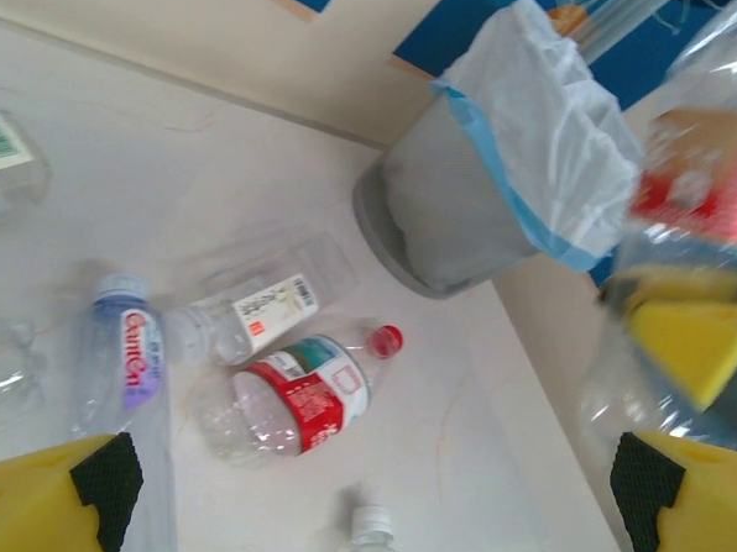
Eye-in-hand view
The camera is separated from the point at (8, 196) by 0.334 m.
Of the pair the point at (430, 256) and the point at (364, 497), the one farther out is the point at (430, 256).
From the lens, the point at (339, 483) is about 0.404 m away.
Relative to the camera, the point at (110, 525) sits at a depth of 0.085 m.
From the viewpoint of this photo, the point at (470, 238) is 0.547 m away.
